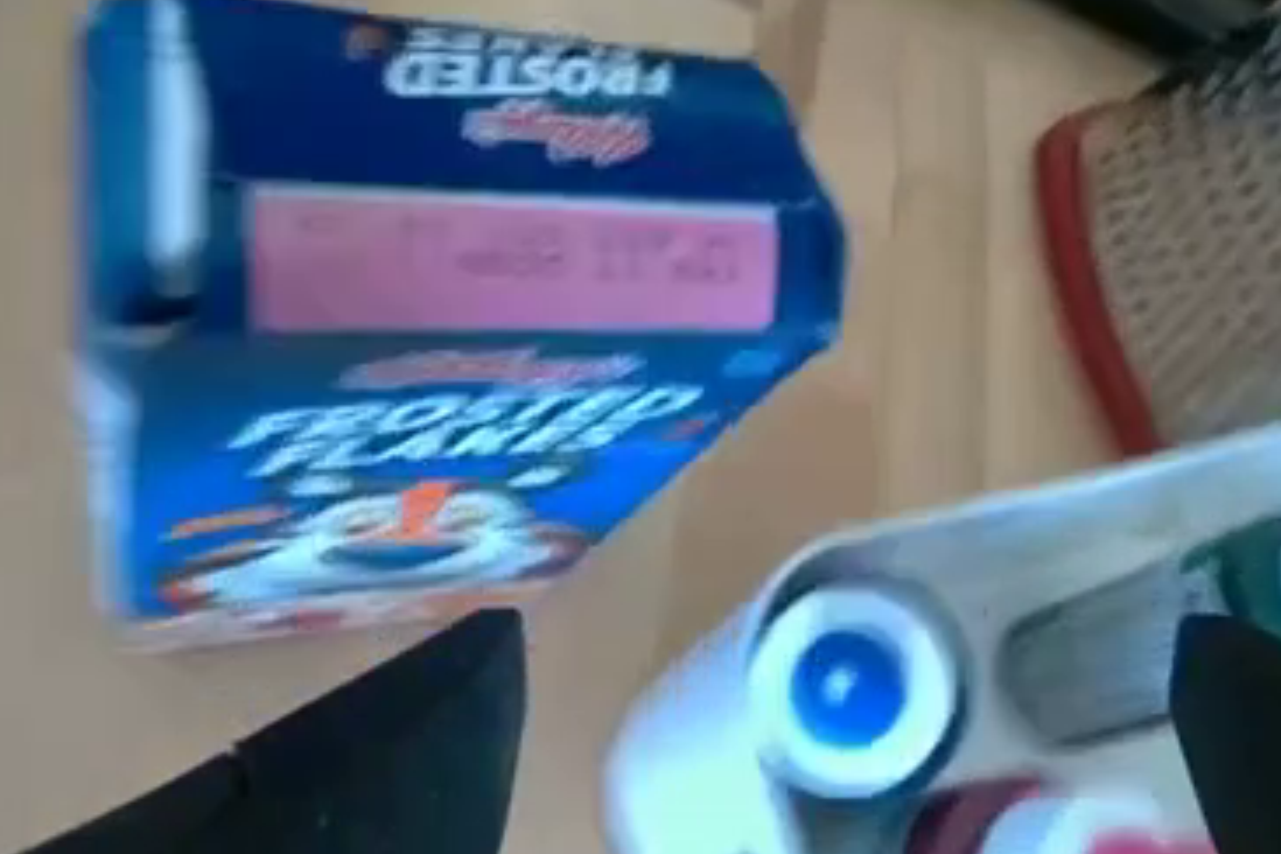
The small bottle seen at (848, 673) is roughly 2.9 centimeters across.
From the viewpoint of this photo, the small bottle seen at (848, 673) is 15.9 centimeters away.
